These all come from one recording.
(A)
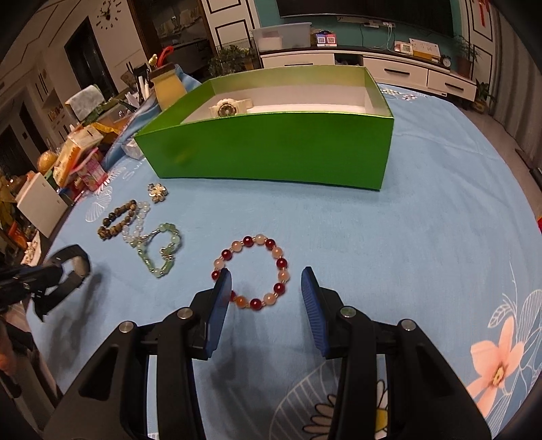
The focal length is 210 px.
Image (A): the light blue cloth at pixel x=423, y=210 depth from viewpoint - 14.9 centimeters
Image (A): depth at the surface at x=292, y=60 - 131.3 centimeters
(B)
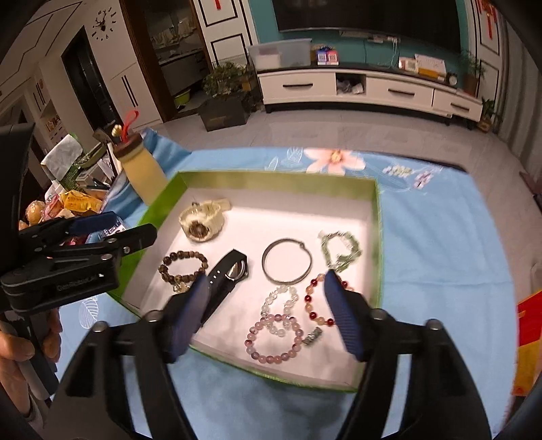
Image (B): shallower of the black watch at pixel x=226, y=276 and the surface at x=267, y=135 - the black watch at pixel x=226, y=276
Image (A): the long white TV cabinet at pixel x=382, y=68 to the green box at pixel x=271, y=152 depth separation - 97.5 centimeters
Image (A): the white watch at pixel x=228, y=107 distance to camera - 29.3 centimeters
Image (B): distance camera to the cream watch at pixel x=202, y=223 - 26.4 centimeters
